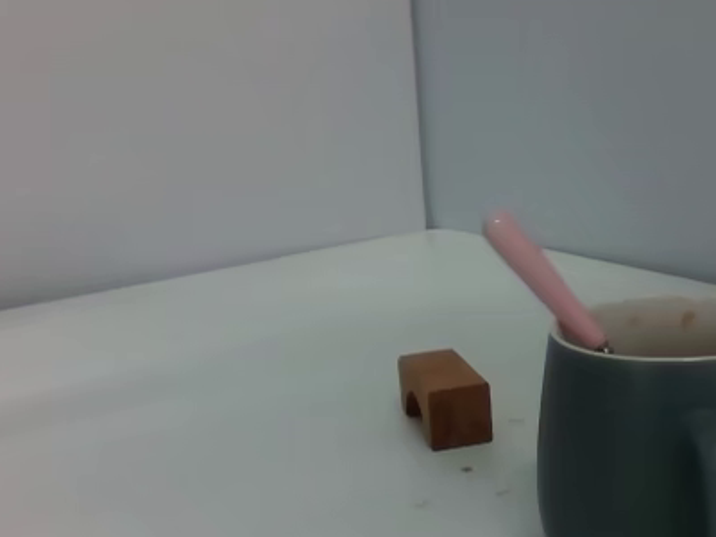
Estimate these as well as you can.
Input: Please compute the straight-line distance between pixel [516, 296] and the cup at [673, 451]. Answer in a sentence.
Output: I get 454 millimetres.
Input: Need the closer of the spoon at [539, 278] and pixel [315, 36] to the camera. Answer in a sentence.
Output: That would be the spoon at [539, 278].
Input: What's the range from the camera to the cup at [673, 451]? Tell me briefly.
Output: Looks like 308 millimetres.
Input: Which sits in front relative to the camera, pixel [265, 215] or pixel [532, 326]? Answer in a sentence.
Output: That's pixel [532, 326].
